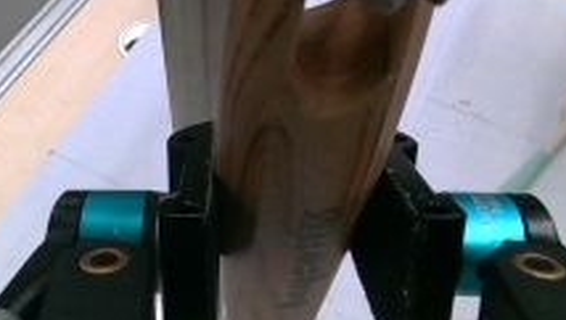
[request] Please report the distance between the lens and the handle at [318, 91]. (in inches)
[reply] 2.9 in.
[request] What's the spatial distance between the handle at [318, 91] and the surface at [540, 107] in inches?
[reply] 19.9 in.
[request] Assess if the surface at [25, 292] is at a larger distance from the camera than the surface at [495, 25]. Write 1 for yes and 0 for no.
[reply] 0
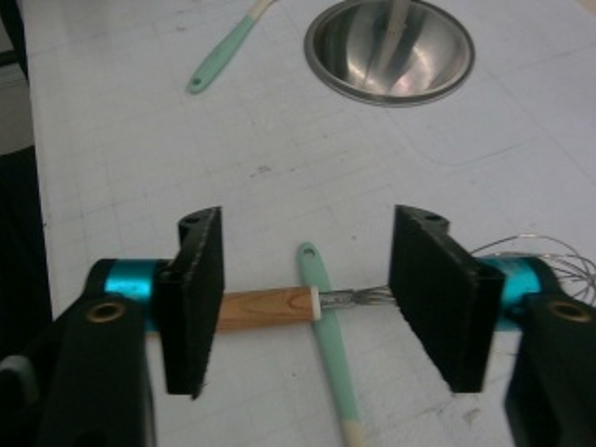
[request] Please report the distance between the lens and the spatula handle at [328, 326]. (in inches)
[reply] 9.4 in.
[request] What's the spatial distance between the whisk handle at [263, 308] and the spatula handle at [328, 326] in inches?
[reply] 1.6 in.
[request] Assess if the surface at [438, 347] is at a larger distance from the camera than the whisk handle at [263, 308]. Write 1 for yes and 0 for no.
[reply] 0
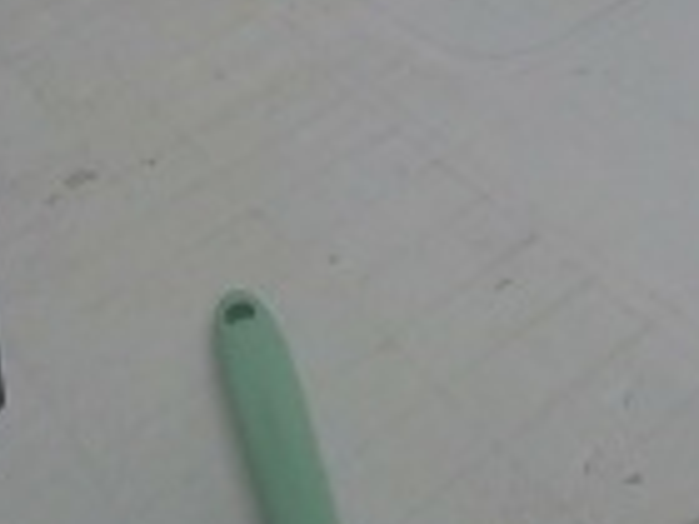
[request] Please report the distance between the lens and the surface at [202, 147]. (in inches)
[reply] 12.4 in.
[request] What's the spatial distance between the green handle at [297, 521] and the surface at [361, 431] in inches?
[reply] 1.1 in.
